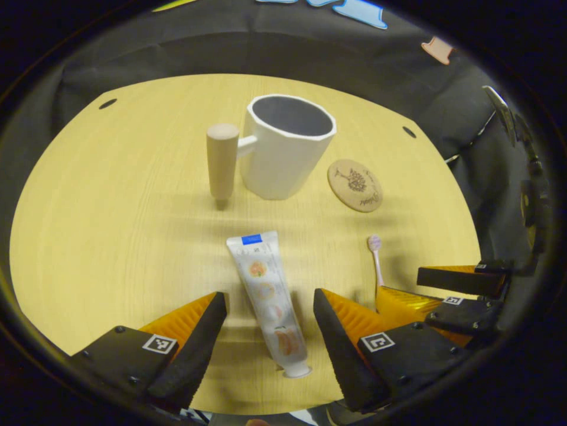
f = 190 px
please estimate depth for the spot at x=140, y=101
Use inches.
Depth: 11.4in.

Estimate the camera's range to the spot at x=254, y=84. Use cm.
Around 40.5cm.

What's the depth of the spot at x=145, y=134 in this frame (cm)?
Somewhere near 24.7cm.

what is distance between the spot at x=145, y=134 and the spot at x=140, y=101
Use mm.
It's about 197mm.

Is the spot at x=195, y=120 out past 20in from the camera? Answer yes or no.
no

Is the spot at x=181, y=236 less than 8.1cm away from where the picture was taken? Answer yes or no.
no

